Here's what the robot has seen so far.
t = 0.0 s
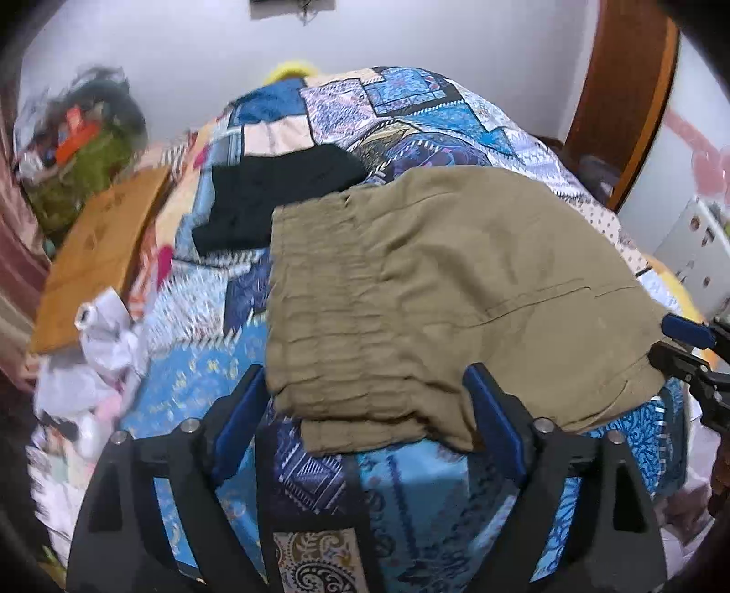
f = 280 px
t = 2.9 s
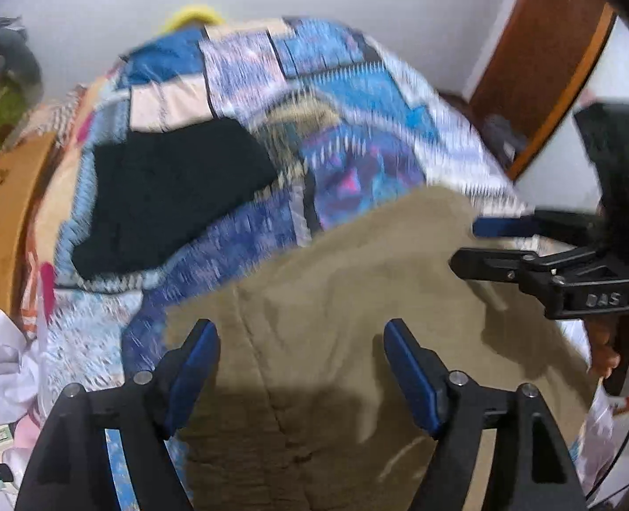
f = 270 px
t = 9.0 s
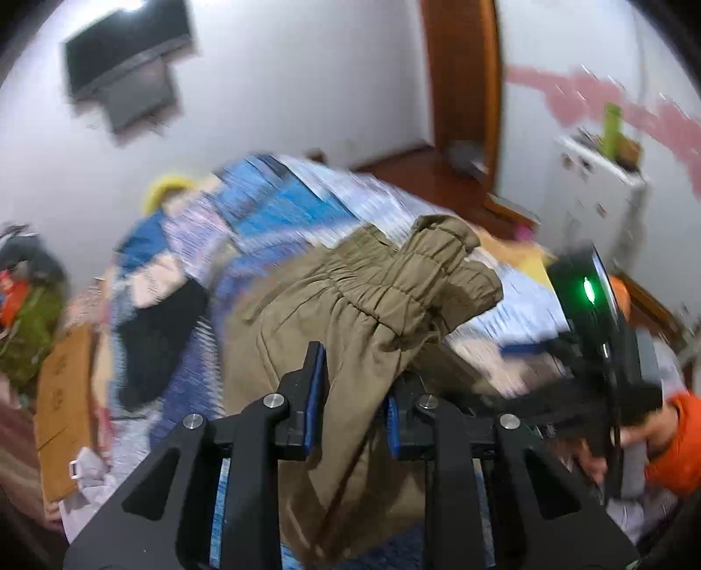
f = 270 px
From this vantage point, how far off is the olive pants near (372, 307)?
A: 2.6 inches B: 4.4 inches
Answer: B
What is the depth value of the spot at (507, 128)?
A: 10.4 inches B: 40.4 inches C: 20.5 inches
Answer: B
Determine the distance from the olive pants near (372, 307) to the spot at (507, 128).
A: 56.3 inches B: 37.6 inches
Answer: A
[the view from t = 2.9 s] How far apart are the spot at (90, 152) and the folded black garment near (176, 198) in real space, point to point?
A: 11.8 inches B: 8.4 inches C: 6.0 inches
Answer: B
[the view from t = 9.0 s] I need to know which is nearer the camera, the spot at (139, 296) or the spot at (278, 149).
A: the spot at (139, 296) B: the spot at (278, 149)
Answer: A
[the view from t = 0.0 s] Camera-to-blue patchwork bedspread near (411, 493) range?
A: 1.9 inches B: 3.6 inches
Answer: B
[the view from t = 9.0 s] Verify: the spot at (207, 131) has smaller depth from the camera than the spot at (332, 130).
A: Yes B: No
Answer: A
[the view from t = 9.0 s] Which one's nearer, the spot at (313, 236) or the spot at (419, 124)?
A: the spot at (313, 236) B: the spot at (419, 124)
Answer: A
